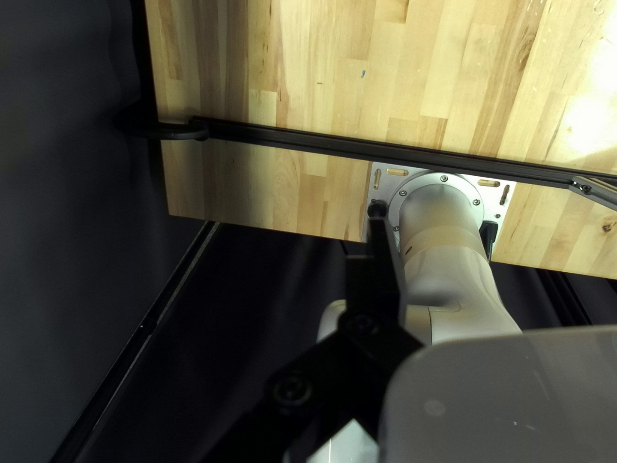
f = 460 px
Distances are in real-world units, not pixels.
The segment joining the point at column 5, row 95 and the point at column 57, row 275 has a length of 22 centimeters.
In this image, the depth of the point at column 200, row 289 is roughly 88 centimeters.
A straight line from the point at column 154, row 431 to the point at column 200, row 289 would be 27 centimeters long.
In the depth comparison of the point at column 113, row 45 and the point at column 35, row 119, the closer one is the point at column 35, row 119.
